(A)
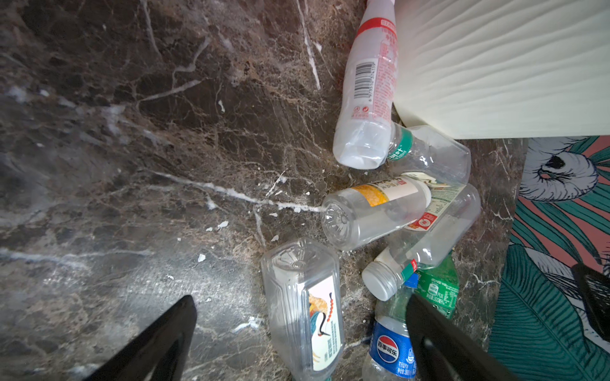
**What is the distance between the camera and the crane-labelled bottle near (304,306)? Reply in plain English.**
From where the picture was taken, the crane-labelled bottle near (304,306) is about 6.5 in away.

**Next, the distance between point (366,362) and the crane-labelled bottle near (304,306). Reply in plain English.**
The real-world distance between point (366,362) and the crane-labelled bottle near (304,306) is approximately 7.9 in.

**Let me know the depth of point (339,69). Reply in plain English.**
The estimated depth of point (339,69) from the camera is 9.7 in.

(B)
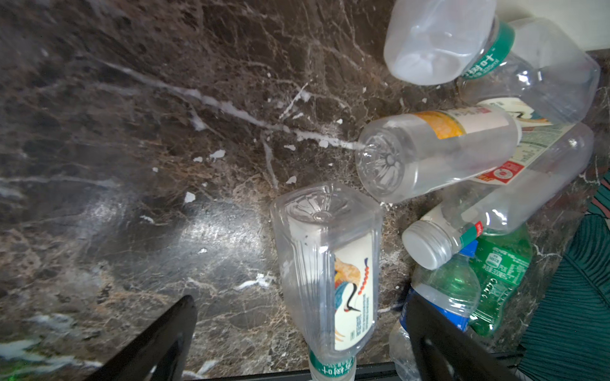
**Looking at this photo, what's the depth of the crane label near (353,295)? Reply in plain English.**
The crane label near (353,295) sits 5.0 in from the camera.

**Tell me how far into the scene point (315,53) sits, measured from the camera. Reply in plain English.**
In this image, the depth of point (315,53) is roughly 5.7 in.

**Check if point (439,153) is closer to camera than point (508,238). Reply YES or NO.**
YES

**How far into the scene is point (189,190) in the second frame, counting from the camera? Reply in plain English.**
Seen from the camera, point (189,190) in the second frame lies at a depth of 5.2 in.

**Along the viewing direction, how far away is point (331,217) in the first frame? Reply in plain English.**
Point (331,217) in the first frame sits 8.9 in from the camera.

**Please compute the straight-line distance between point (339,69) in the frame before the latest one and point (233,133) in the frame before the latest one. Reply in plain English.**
Measured in 3D, the distance from point (339,69) in the frame before the latest one to point (233,133) in the frame before the latest one is 5.7 in.

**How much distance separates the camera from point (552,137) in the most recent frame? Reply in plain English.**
From the look of it, point (552,137) in the most recent frame is 8.1 in from the camera.

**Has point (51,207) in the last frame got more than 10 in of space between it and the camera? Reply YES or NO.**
NO

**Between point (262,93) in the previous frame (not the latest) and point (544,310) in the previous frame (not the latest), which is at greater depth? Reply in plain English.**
Of point (262,93) in the previous frame (not the latest) and point (544,310) in the previous frame (not the latest), the one sitting further away is point (544,310) in the previous frame (not the latest).

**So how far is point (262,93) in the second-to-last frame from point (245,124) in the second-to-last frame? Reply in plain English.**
A straight line from point (262,93) in the second-to-last frame to point (245,124) in the second-to-last frame would be 1.3 in long.

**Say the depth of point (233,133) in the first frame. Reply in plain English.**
The camera depth at point (233,133) in the first frame is 7.4 in.

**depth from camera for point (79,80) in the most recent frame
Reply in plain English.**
From the lens, point (79,80) in the most recent frame is about 4.0 in away.

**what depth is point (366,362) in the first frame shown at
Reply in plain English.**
The z-distance from the camera to point (366,362) in the first frame shown is 11.2 in.

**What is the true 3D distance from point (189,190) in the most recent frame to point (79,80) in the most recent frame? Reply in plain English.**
Going straight from point (189,190) in the most recent frame to point (79,80) in the most recent frame covers 2.7 in.

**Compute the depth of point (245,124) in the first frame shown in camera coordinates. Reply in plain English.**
The camera sees point (245,124) in the first frame shown at a depth of 7.6 in.

